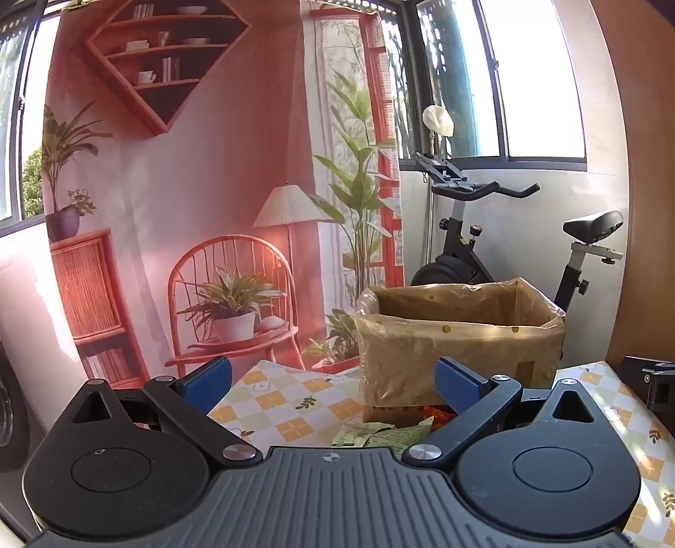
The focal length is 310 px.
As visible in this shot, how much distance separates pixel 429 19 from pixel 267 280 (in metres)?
1.839

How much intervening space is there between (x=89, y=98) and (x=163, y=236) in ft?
1.510

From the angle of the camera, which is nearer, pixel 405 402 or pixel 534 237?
pixel 405 402

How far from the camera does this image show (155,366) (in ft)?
2.579

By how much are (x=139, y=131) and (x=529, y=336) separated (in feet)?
3.031

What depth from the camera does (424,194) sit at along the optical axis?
1.557m

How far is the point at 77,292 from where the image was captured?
0.631 meters

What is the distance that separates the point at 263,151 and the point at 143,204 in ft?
1.207

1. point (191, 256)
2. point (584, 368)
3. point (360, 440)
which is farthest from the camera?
point (191, 256)

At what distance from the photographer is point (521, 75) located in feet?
3.463

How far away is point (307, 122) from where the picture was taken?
888mm

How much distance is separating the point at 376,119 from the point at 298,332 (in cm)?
79.7

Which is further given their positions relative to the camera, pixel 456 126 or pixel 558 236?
pixel 456 126

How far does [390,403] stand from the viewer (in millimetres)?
399

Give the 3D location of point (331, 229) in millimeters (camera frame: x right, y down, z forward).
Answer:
(2, -169, 1015)

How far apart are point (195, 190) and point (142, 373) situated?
539 millimetres

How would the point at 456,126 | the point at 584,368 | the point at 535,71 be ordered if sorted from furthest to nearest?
the point at 456,126 > the point at 535,71 > the point at 584,368

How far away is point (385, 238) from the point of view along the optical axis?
1.147 metres

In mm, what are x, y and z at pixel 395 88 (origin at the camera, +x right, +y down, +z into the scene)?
(376, -1134, 1570)

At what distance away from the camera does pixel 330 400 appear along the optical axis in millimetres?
565

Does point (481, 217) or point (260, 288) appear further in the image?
point (481, 217)

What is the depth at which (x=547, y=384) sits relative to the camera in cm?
31.8

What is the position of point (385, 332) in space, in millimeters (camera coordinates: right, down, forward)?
(67, 62, 379)
